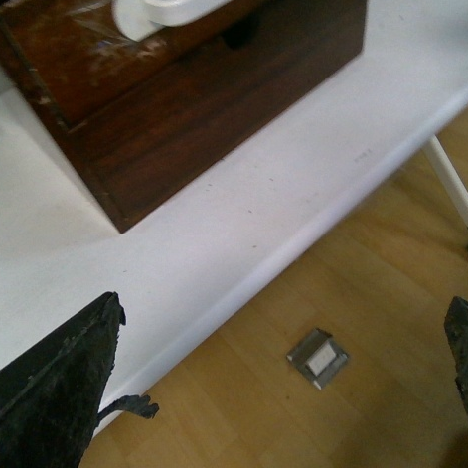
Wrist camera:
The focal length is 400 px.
How about the metal floor plate, does it exceed 20 cm across? True or false?
=> False
For the drawer and the metal floor plate, whose distance to the camera is larger?
=> metal floor plate
